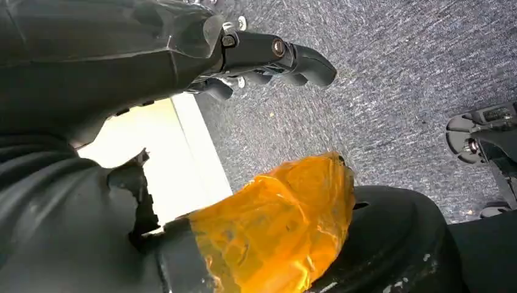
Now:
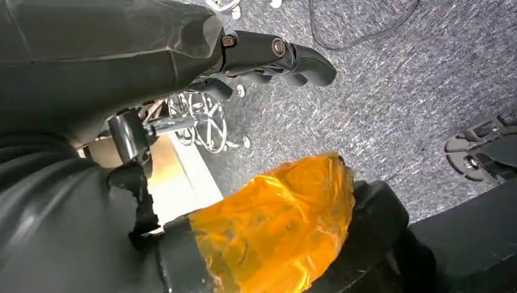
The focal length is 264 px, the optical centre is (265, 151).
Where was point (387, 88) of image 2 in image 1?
[405, 51]
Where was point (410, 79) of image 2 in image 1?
[433, 44]
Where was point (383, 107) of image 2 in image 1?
[395, 70]
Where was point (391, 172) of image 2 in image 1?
[385, 139]
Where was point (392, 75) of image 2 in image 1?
[415, 36]
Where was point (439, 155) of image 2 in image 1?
[439, 131]
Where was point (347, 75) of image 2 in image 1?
[365, 27]
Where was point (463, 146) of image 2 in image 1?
[467, 126]
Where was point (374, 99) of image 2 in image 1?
[388, 60]
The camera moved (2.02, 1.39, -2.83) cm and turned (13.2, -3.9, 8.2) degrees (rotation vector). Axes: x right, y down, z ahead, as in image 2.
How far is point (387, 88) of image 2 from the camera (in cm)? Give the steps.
Match in image 1: (405, 51)
Lens distortion: small
Corrected for the turn = (405, 51) rotated by (-13.2, 3.9, -8.2) degrees = (407, 94)
Parallax in x = 407 - 387 = 20 px
Pixels from centre = 407 - 265 = 142 px
Depth = (focal length * move right - pixels from centre * move ahead) / parallax = (264 * 2.02 - 142 * (-2.83)) / 20 = (533.28 - (-401.86)) / 20 = 935.14 / 20 = 46.8 cm
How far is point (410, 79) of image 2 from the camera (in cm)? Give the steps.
Match in image 1: (433, 44)
Lens distortion: small
Corrected for the turn = (433, 44) rotated by (-13.2, 3.9, -8.2) degrees = (433, 84)
Parallax in x = 433 - 410 = 23 px
Pixels from centre = 433 - 265 = 168 px
Depth = (focal length * move right - pixels from centre * move ahead) / parallax = (264 * 2.02 - 168 * (-2.83)) / 23 = (533.28 - (-475.44)) / 23 = 1008.72 / 23 = 43.9 cm
